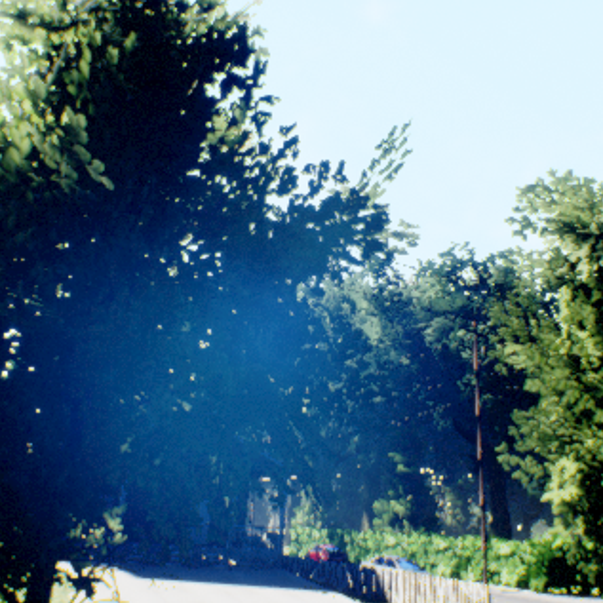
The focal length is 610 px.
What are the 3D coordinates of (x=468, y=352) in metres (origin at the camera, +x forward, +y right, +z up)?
(65.32, 17.93, -5.35)

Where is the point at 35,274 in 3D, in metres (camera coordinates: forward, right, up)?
(3.71, -1.62, 0.17)

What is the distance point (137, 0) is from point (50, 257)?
2012mm

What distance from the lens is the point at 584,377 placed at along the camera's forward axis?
6.67 meters

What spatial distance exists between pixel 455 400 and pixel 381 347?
11033 millimetres

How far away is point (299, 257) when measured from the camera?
4369 mm

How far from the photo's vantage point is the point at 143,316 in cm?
369

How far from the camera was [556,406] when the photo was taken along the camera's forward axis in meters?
7.09

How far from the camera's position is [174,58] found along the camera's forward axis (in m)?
4.70

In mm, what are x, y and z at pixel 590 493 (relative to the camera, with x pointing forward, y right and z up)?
(6922, 3253, -2144)

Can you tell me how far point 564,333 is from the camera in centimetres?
725

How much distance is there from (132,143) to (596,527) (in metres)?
6.03

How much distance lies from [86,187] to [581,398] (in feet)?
19.2

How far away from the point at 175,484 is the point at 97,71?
277 centimetres

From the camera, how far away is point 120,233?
14.3 ft

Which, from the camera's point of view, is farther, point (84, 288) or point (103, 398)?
point (84, 288)

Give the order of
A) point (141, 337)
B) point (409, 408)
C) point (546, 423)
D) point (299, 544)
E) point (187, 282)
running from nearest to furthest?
1. point (141, 337)
2. point (187, 282)
3. point (546, 423)
4. point (299, 544)
5. point (409, 408)

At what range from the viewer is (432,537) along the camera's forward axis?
155 feet

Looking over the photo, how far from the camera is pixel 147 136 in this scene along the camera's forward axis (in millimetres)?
4540

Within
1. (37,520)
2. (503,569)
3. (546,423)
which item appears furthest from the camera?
(503,569)

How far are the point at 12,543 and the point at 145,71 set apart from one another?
3224 millimetres

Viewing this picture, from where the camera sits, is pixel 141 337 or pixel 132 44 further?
pixel 132 44

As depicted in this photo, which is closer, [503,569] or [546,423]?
[546,423]
